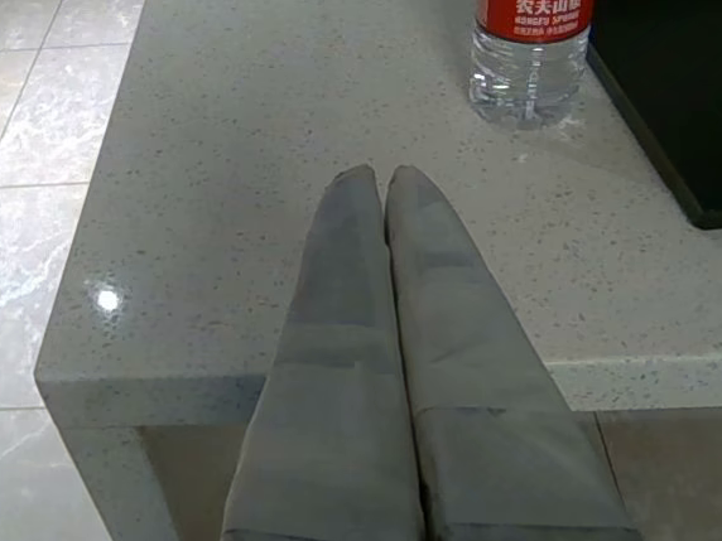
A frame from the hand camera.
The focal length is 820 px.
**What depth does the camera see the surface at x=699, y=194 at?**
Around 454 mm.

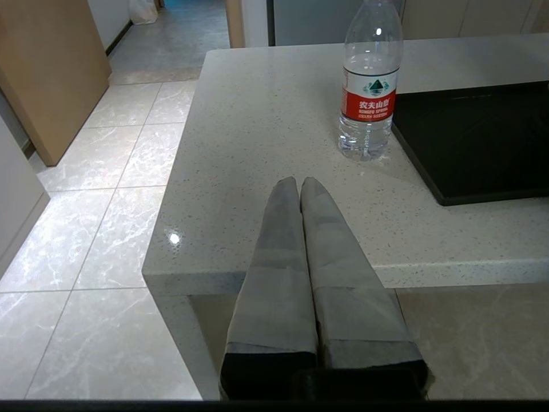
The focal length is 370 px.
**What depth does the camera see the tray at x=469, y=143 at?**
Around 523 mm.

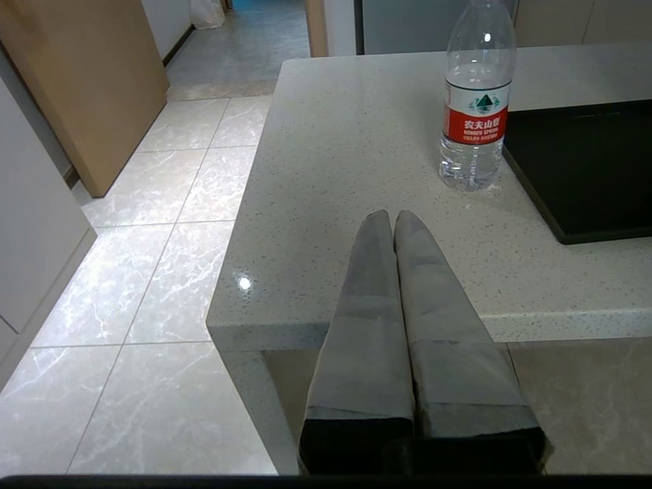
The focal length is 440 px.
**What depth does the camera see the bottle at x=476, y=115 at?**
Around 427 mm.

